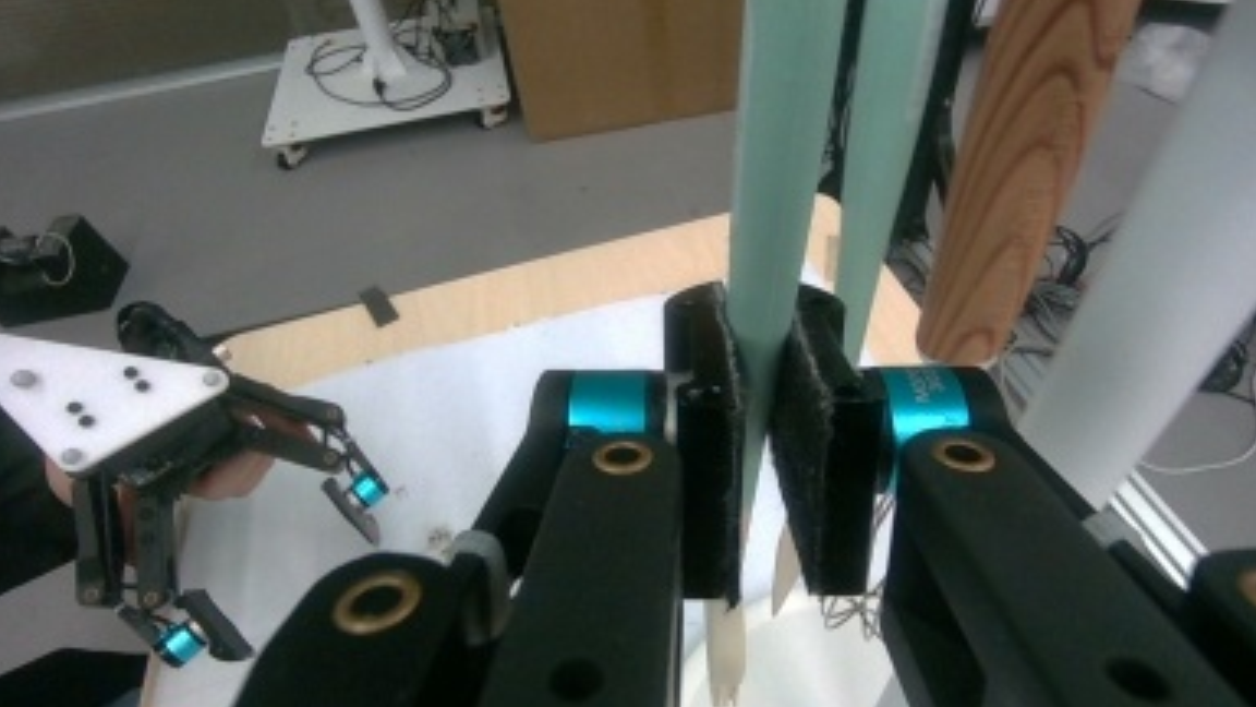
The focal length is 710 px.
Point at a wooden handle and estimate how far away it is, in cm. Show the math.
Location: (1028, 135)
Opposite edges: (968, 117), (1080, 153)
Size in the image = √((1080 - 968)² + (153 - 117)²) = 118 px
Real size ≈ 2.0 cm
Depth = focal length · real size / size in the image = 710 · 2.0 / 118 = 12.0 cm
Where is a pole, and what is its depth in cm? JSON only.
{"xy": [1224, 204], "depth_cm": 8.1}
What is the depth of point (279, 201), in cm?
182.7
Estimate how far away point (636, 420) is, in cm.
8.3
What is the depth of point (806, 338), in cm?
9.2
